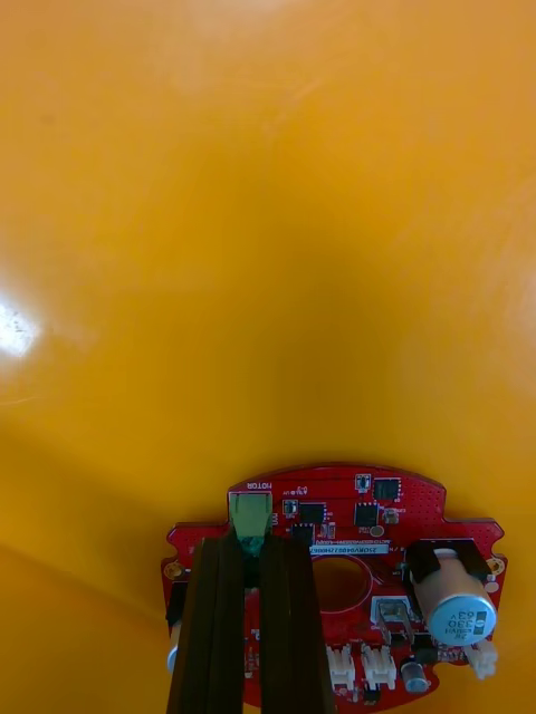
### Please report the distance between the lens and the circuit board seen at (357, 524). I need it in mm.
approx. 110 millimetres

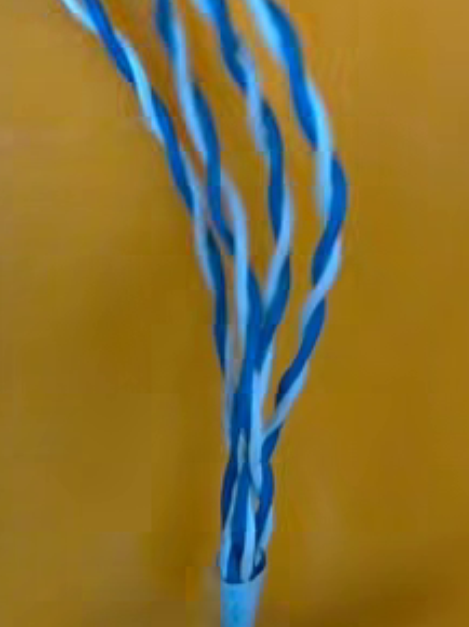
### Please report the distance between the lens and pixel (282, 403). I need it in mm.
approx. 100 millimetres

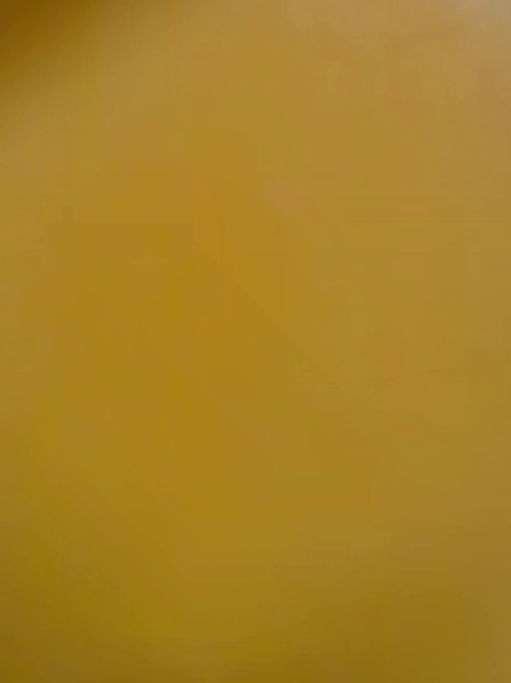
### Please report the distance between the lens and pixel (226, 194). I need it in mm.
approx. 88 millimetres

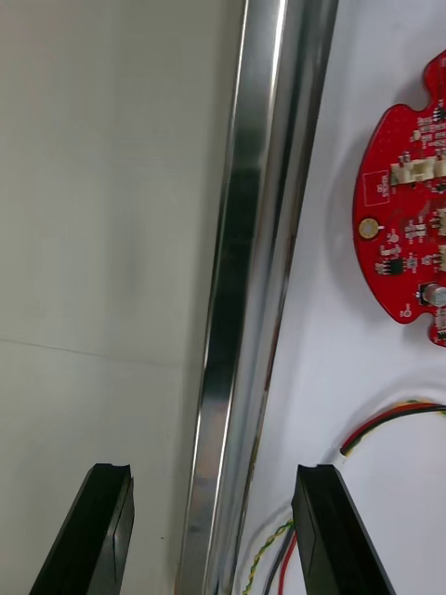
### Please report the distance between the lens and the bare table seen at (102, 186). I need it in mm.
approx. 133 millimetres

